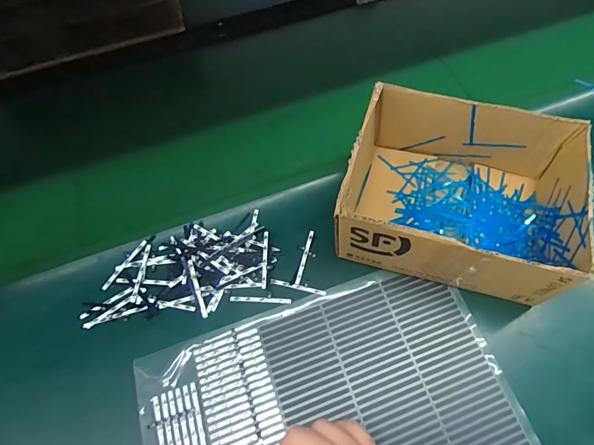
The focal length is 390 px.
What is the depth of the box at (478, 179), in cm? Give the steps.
Edge pixels: (339, 188), (593, 237)
True size ≈ 24.9 cm
Apparent size = √((593 - 339)² + (237 - 188)²) = 259 px
Distance = focal length · true size / apparent size = 390 · 24.9 / 259 = 37.5 cm
